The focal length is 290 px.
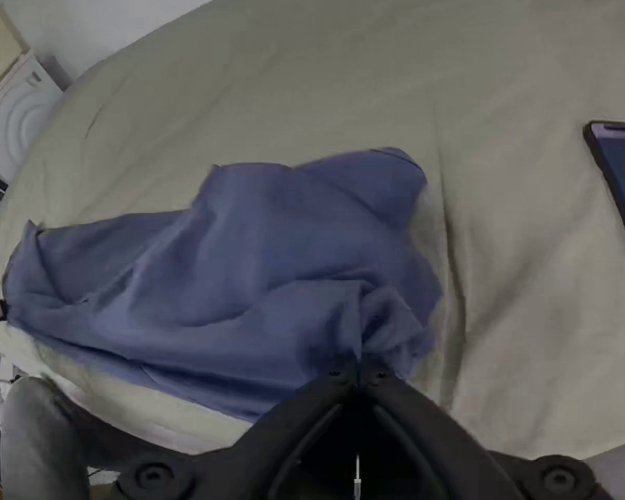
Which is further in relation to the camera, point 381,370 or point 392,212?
point 392,212

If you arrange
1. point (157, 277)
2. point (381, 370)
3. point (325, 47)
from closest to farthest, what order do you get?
point (381, 370)
point (157, 277)
point (325, 47)

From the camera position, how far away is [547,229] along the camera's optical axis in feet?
0.490

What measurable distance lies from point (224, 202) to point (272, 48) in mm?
292

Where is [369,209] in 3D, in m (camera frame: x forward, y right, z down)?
(0.161, 0.032, -0.023)

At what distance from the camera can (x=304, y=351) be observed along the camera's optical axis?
137mm

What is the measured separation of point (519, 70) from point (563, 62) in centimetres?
6.5

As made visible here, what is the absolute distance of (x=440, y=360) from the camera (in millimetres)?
145

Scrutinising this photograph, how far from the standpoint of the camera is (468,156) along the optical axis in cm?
18.8

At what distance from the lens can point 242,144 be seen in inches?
10.54

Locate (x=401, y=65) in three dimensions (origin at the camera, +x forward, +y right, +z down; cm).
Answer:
(25.1, 8.5, -18.9)

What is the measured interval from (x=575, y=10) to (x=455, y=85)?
0.309m

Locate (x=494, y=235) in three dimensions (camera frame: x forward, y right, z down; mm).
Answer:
(161, 114, -8)

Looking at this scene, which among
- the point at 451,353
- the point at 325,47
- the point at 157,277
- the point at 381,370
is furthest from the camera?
the point at 325,47

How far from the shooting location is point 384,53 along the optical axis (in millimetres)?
268

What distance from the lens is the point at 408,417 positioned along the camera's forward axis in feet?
0.214

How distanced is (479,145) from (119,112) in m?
0.581

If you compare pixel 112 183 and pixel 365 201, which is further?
pixel 112 183

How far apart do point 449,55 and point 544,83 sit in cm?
10.4

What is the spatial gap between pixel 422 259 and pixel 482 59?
23.6 centimetres

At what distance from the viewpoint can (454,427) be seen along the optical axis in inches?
2.31

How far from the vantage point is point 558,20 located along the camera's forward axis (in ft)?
0.676

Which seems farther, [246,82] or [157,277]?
[246,82]
